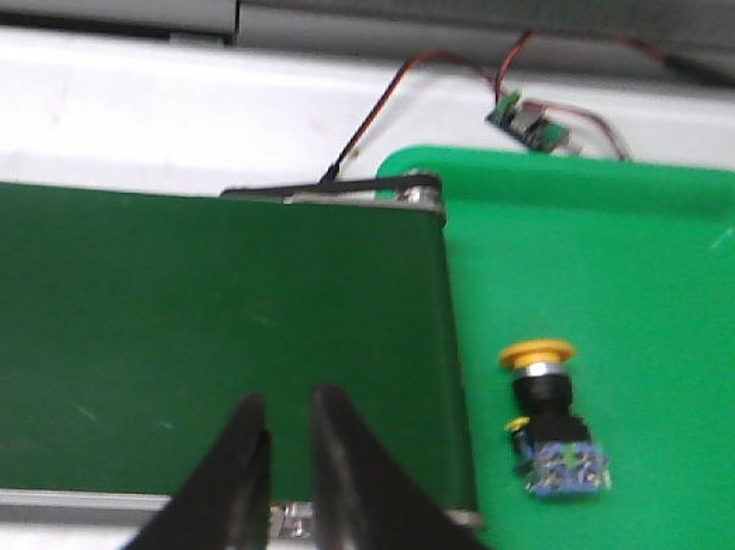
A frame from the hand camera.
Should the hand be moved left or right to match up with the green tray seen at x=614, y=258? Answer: It's right for the green tray seen at x=614, y=258.
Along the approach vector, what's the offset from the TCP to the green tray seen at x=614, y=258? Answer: 301 millimetres more.
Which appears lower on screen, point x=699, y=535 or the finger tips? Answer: In the photo, point x=699, y=535 appears lower than the finger tips.
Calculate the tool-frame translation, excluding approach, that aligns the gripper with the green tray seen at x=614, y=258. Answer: Shift 195 millimetres right and 80 millimetres down.
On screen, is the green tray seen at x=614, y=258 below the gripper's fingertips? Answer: No.
